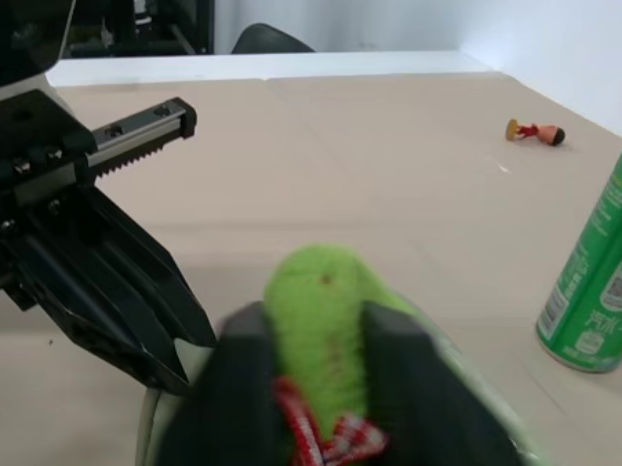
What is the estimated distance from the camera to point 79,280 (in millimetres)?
136

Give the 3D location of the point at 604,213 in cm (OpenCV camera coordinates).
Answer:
(16.3, -1.1, 31.8)

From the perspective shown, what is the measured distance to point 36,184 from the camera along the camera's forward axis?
14.7 centimetres

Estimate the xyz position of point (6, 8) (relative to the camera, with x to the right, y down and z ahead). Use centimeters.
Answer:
(-7.0, -5.2, 12.1)

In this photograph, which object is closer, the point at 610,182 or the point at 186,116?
the point at 186,116

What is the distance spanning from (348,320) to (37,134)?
0.112 meters

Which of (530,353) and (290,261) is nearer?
(290,261)

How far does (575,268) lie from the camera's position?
1.098 ft

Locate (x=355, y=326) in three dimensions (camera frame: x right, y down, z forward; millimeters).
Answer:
(7, 15, 88)

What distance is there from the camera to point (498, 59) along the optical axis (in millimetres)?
817

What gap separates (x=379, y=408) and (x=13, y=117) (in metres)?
0.136

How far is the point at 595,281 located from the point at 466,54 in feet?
2.097

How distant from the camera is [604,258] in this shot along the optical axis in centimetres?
31.9

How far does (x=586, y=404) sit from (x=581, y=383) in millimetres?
16

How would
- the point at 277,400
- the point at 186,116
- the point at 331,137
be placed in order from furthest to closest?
the point at 331,137 > the point at 186,116 > the point at 277,400

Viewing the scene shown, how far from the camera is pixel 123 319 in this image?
12.8 centimetres

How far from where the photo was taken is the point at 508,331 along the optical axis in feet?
1.218

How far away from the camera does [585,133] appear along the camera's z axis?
68.5cm

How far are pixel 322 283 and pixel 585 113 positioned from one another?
0.704 m

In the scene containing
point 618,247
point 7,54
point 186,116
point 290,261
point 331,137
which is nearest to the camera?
point 290,261

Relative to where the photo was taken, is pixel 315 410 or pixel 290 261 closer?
pixel 315 410

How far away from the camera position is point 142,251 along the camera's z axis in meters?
0.149

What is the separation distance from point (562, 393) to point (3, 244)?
31.0 centimetres
